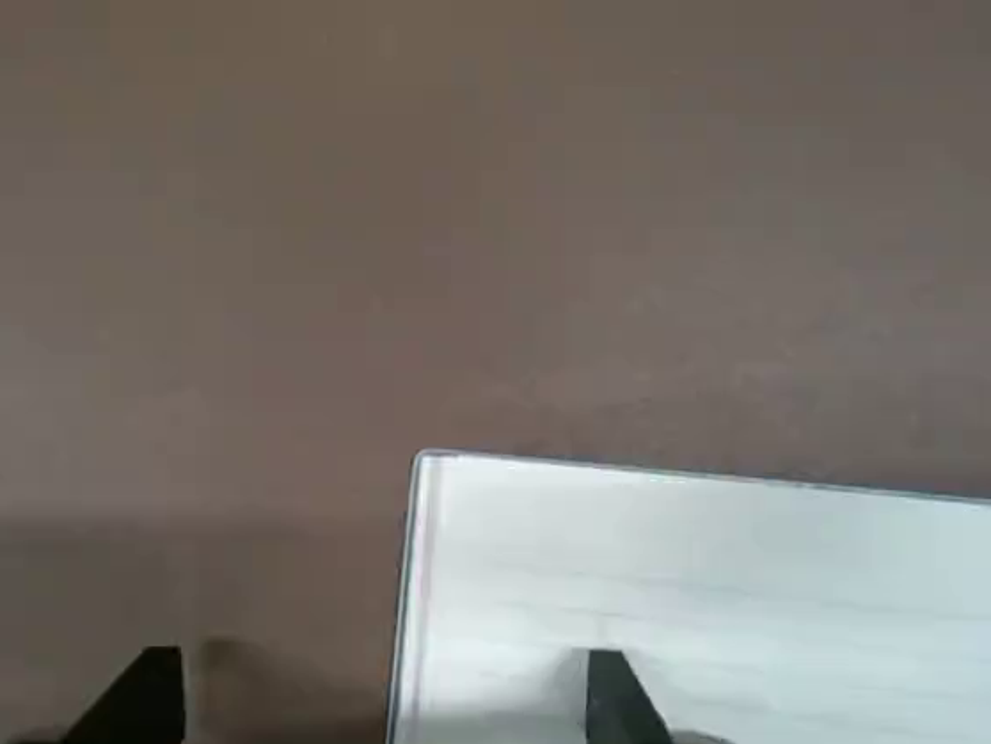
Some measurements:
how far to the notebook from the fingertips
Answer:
approx. 0.089 meters
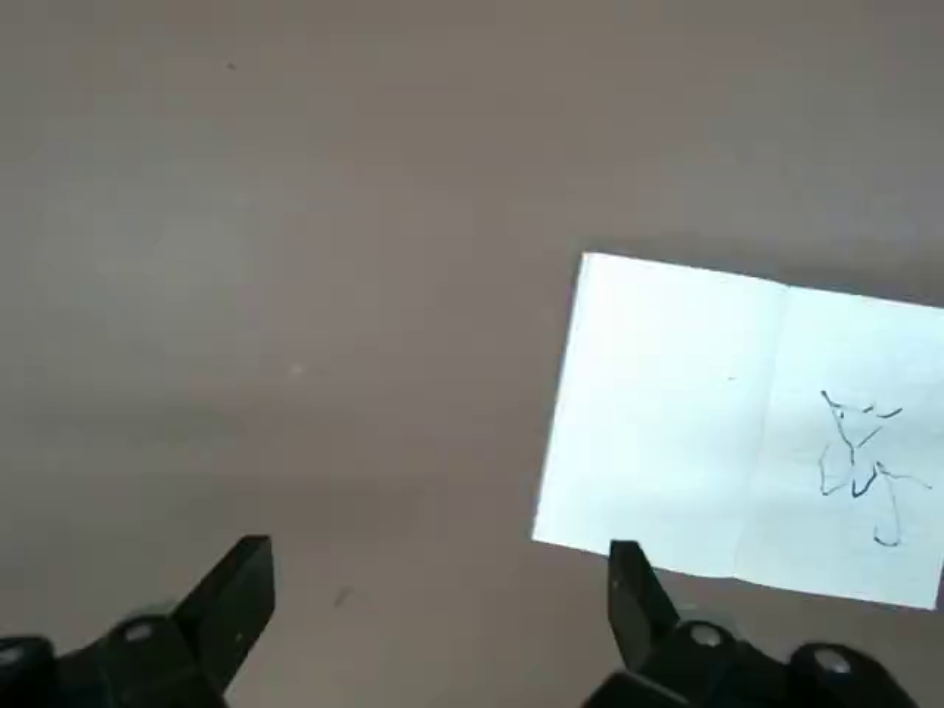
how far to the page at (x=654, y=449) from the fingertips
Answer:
approx. 0.282 meters
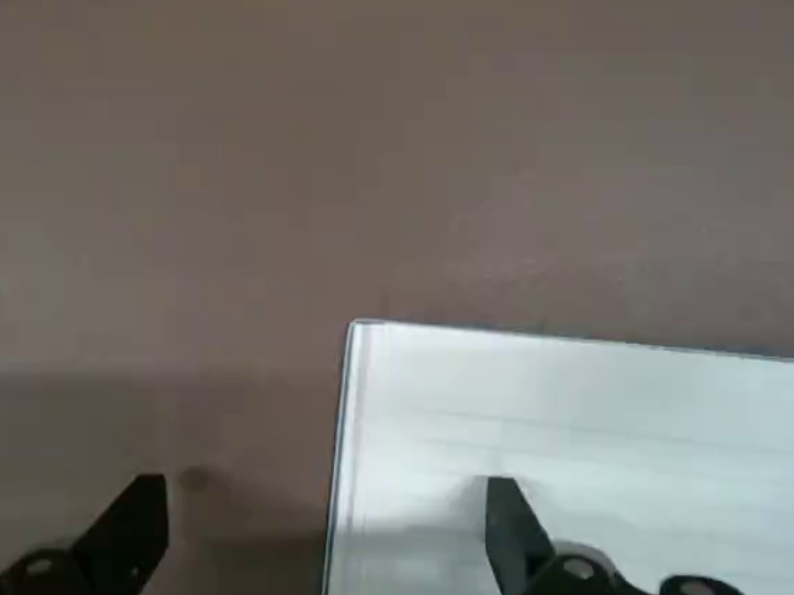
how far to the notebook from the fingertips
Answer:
approx. 0.091 meters
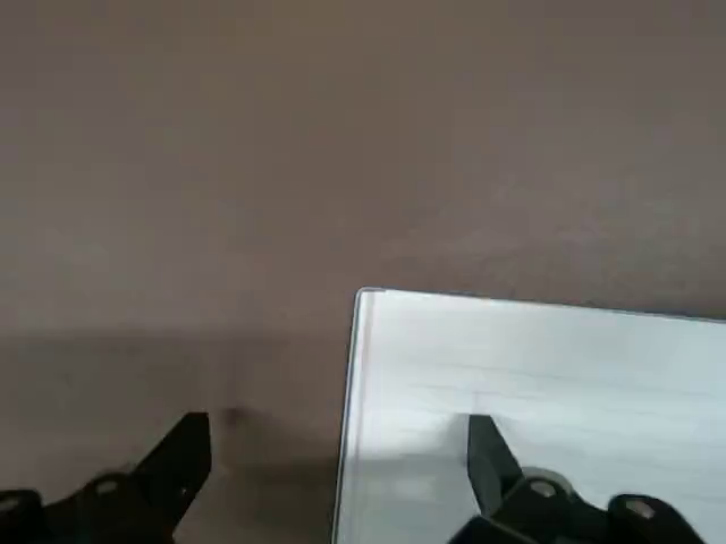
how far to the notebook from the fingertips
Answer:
approx. 0.090 meters
